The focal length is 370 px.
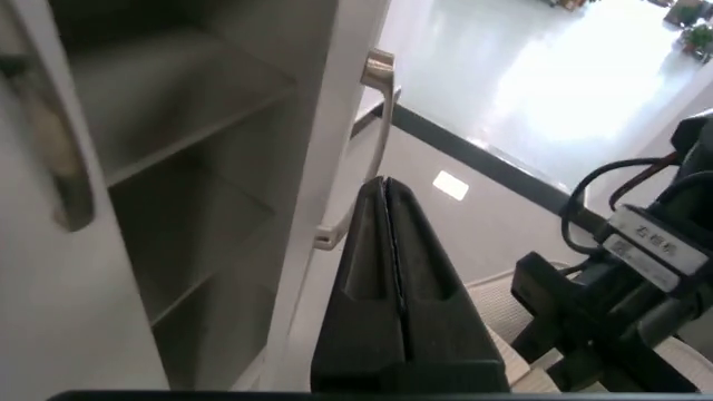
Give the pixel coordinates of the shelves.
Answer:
(168, 100)

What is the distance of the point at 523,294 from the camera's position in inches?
10.26

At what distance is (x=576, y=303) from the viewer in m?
0.22

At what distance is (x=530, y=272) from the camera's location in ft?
0.81
